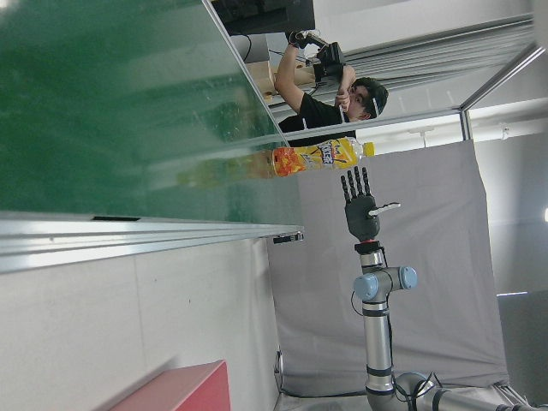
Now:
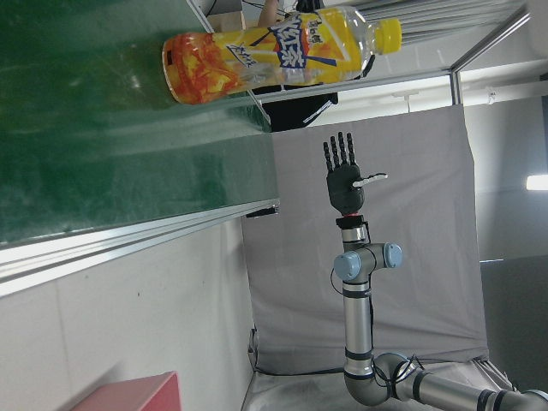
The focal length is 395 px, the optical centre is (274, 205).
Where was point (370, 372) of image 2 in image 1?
[390, 387]
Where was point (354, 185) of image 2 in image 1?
[370, 214]
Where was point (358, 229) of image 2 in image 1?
[375, 254]
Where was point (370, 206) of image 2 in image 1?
[386, 234]
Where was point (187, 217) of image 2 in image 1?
[246, 225]
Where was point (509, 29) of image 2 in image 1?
[507, 74]
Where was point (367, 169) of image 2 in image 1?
[382, 199]
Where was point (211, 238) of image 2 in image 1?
[242, 261]
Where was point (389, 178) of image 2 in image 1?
[402, 207]
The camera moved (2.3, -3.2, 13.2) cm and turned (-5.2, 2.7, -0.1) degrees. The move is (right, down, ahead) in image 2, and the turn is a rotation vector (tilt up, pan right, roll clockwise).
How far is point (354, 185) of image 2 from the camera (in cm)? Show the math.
Same point in image 1: (370, 214)
Lens distortion: small
Without the rotation = (370, 214) rotated by (5.2, -2.7, 0.1) degrees = (351, 178)
Disparity in y = 178 - 185 = -7 px, too small to triangulate
Depth by eye: about 116.1 cm
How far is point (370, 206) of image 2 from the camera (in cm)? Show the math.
Same point in image 1: (386, 234)
Lens distortion: small
Without the rotation = (386, 234) rotated by (5.2, -2.7, 0.1) degrees = (366, 198)
Disparity in y = 198 - 206 = -8 px, too small to triangulate
Depth by eye: about 159.0 cm
